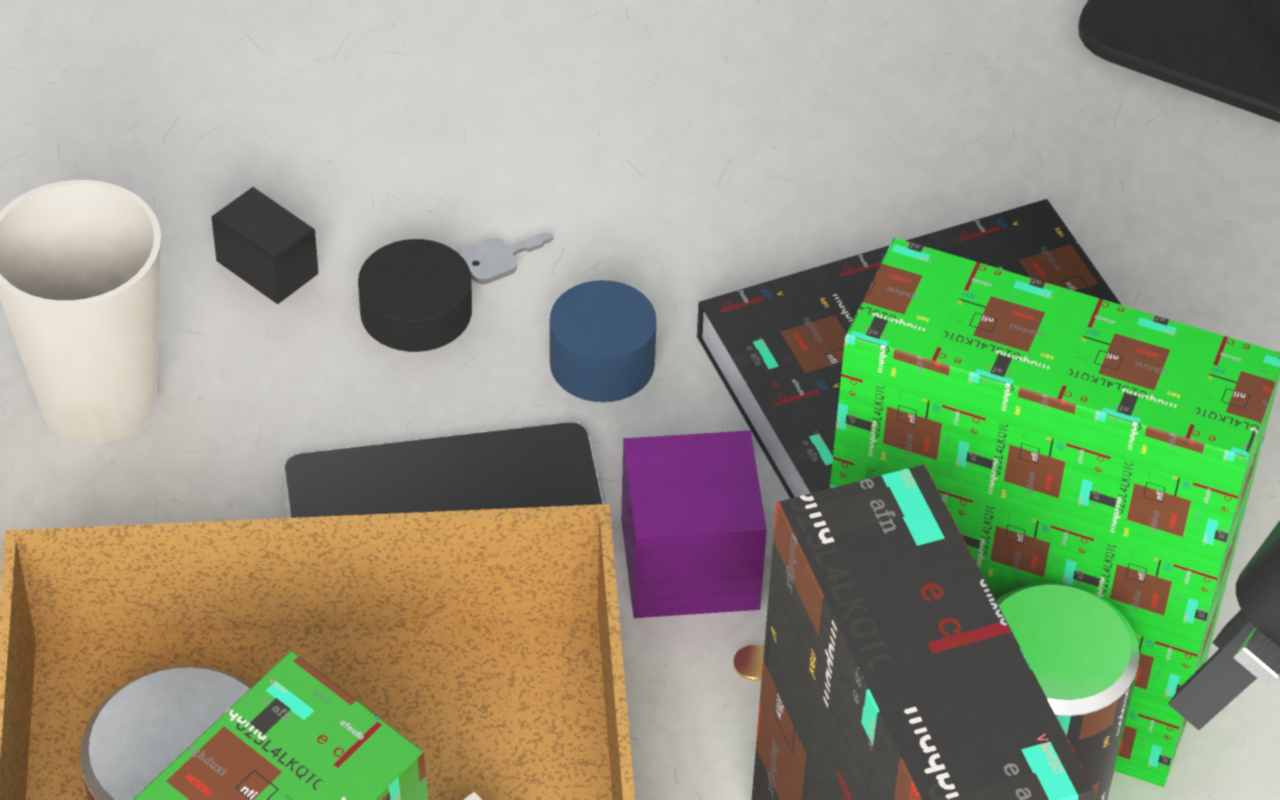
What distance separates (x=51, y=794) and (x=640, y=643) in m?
0.267

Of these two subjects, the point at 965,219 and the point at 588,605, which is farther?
the point at 965,219

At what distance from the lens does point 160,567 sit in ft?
4.565

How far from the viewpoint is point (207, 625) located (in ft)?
4.675

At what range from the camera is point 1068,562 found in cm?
130.4

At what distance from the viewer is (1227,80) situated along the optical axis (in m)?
1.669

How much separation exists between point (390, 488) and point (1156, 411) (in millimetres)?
400

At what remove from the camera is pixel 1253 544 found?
1.478 metres

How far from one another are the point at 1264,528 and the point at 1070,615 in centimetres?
22.4

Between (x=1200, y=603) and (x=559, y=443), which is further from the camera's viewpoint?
(x=559, y=443)

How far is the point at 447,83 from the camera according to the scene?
5.478 ft

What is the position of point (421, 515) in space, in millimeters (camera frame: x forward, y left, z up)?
(1382, 94, -50)

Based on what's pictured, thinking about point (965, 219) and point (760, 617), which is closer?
point (760, 617)

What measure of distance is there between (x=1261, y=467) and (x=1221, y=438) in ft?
0.957

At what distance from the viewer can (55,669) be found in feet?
4.636

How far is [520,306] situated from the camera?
5.139 ft

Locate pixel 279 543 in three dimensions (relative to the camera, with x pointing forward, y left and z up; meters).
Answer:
(1.385, 0.156, -0.062)
